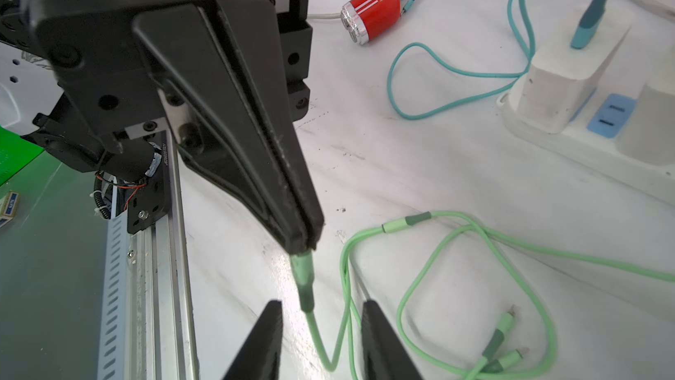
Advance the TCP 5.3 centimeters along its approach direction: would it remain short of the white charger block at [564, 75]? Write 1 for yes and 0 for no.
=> 1
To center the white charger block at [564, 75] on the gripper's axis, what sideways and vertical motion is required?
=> Shift 0.142 meters right and 0.058 meters up.
